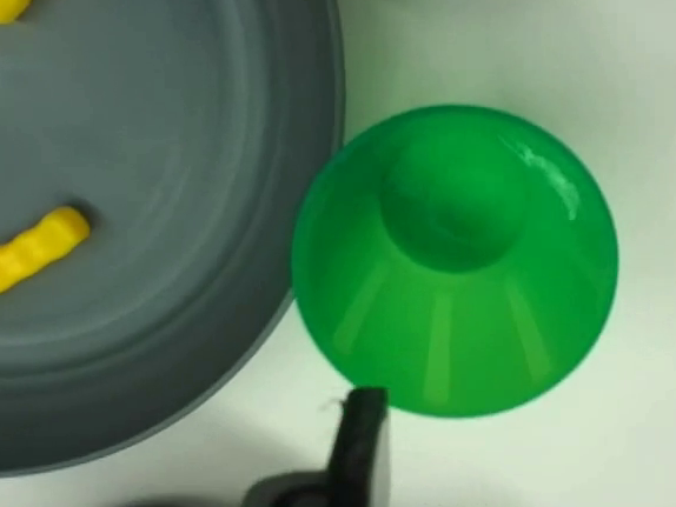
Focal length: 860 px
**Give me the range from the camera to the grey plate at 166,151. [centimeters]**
27.0 cm

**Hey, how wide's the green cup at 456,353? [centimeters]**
8.2 cm

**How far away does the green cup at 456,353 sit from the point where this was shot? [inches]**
9.1 in

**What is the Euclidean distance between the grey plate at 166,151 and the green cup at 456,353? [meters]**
0.116 m

